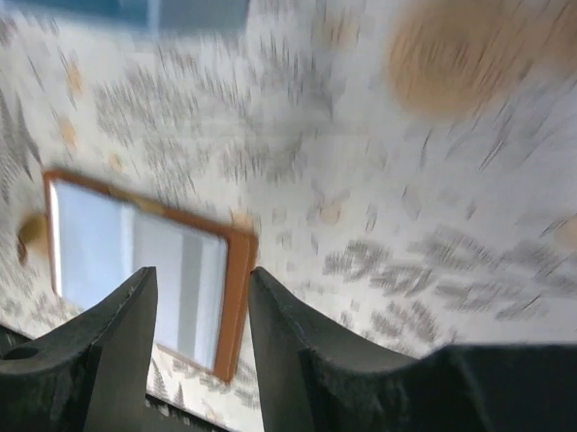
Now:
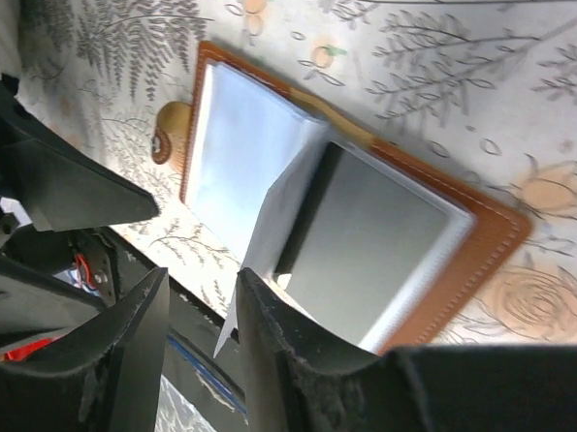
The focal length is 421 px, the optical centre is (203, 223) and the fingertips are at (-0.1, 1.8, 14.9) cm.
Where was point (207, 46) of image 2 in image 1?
[45, 168]
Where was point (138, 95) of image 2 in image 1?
out of view
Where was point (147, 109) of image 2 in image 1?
[6, 211]
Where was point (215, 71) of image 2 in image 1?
[56, 185]
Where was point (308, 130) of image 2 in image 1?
[125, 214]
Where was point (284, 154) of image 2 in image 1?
[113, 232]
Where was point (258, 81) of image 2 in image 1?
[83, 186]
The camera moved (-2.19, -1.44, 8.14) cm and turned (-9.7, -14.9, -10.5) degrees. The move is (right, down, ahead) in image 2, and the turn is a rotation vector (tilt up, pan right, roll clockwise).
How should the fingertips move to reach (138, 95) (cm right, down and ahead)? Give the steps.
Match in image 1: out of view, so can't triangulate
Depth ≈ 27.7 cm
Right of the camera = (x - centre x) * depth / focal length = (138 - 203) * 27.7 / 421 = -4.3 cm
Down from the camera = (y - centre y) * depth / focal length = (95 - 223) * 27.7 / 421 = -8.4 cm
Offset = (right, down, depth) - fingertips = (-4.3, -8.4, 27.7) - (-0.1, 1.8, 14.9) = (-4.2, -10.2, 12.8) cm
If I closed now, would that point be between the fingertips? no
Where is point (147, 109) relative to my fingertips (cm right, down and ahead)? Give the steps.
Match in image 1: (6, 211)
Lens distortion: small, but the parallax is too slight for a reliable depth
Depth ≈ 27.5 cm
Right of the camera = (x - centre x) * depth / focal length = (147 - 203) * 27.5 / 421 = -3.7 cm
Down from the camera = (y - centre y) * depth / focal length = (109 - 223) * 27.5 / 421 = -7.4 cm
Offset = (right, down, depth) - fingertips = (-3.7, -7.4, 27.5) - (-0.1, 1.8, 14.9) = (-3.6, -9.2, 12.6) cm
If I closed now, would that point be between the fingertips? no
